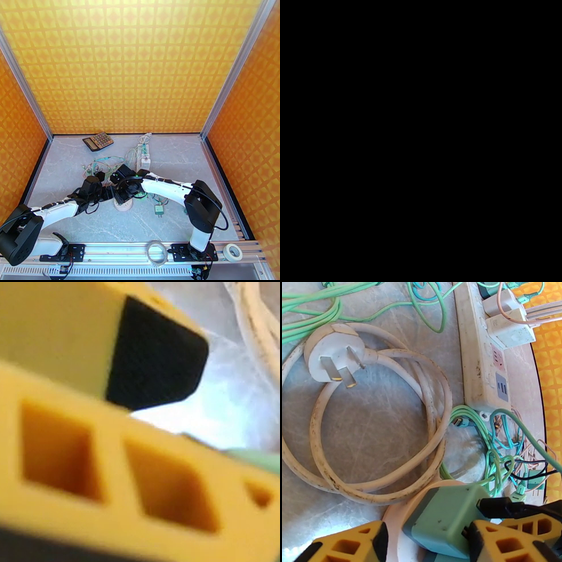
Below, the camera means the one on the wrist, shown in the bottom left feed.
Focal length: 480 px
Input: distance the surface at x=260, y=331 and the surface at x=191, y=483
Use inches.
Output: Approximately 3.4 in.
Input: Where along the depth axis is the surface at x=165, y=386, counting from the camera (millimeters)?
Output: Approximately 106 mm.
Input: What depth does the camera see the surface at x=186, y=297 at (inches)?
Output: Approximately 5.8 in.
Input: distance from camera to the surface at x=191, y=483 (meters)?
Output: Approximately 0.051 m.
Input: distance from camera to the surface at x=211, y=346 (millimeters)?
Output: Approximately 146 mm.
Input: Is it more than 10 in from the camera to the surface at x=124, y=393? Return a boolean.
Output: False
